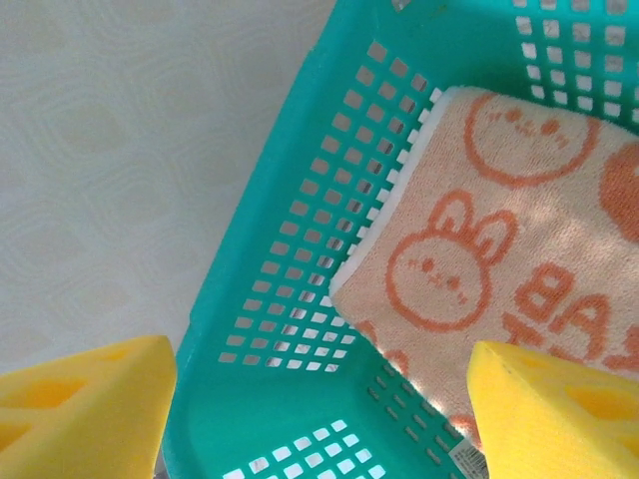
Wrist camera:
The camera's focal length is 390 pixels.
What's the camera's distance to the folded peach bunny towel at <499, 259>?
Approx. 16.3 cm
How far is the teal basket at <291, 250> from me, looking through this camera?
Approx. 18.4 cm
Distance of pixel <149, 109> relative to the folded peach bunny towel at <499, 259>?
Approx. 18.4 cm
Could you tell me how far apart pixel <509, 278> and the teal basket at <291, 250> really are?
Approx. 9.5 cm
Of the two, pixel <361, 22> and pixel <149, 109>, which one is farther back?
Pixel <149, 109>
I need to know if pixel <509, 278> is closer than 8 cm to the camera.
Nope
distance camera pixel <352, 252>
Approx. 19.6 cm
Pixel <518, 405> is how far from pixel <361, 22>?
Approx. 14.1 cm
